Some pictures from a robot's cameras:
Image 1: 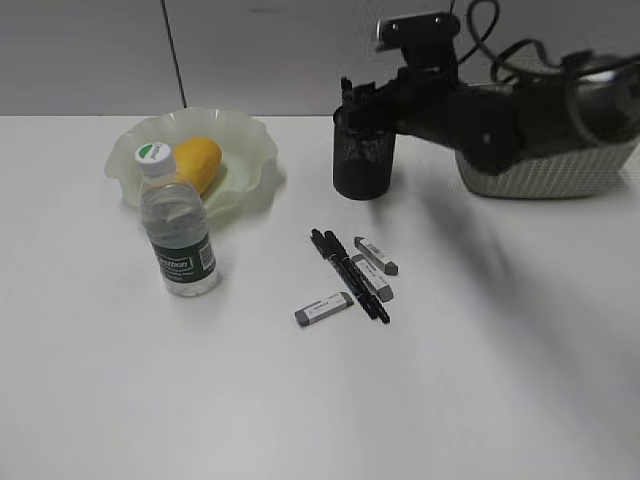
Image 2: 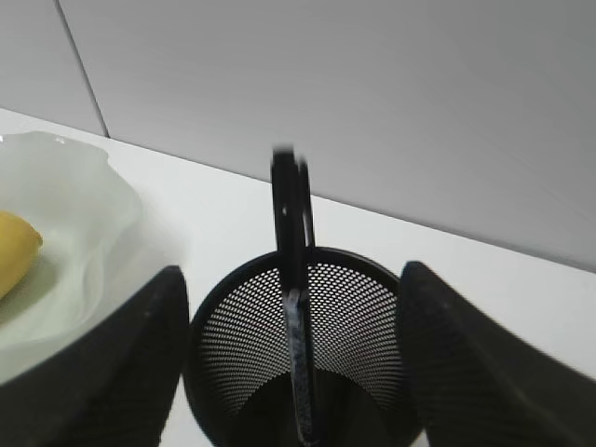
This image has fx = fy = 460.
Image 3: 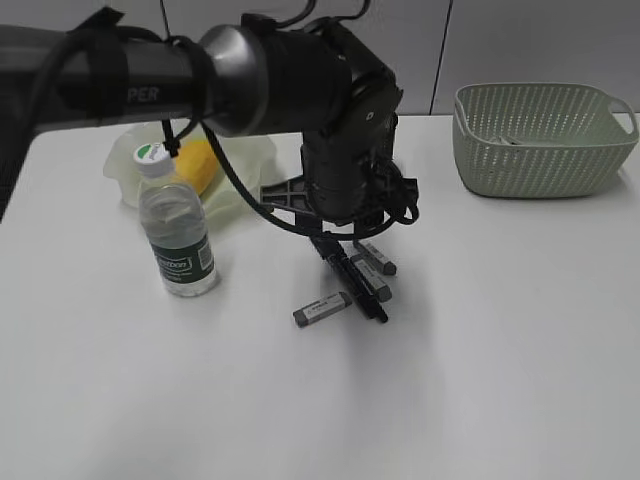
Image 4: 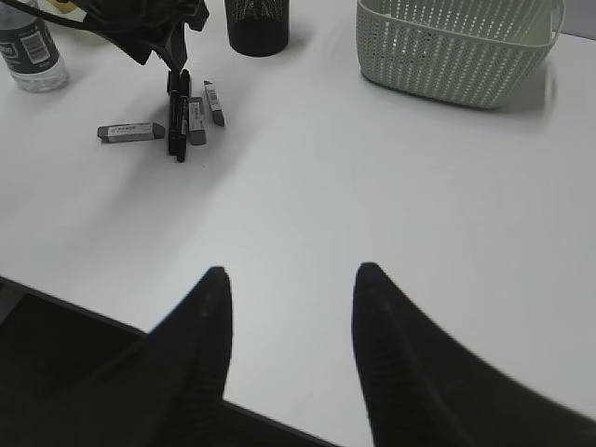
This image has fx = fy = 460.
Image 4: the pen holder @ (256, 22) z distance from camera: 52.5 cm
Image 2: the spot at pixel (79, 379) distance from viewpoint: 7.1 cm
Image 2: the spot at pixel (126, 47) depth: 34.8 cm
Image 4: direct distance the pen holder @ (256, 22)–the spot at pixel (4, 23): 25.0 cm
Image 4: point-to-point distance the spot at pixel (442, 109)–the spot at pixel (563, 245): 19.0 cm
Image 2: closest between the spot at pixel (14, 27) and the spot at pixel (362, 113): The spot at pixel (362, 113)
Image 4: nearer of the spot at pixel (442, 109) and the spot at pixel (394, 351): The spot at pixel (394, 351)
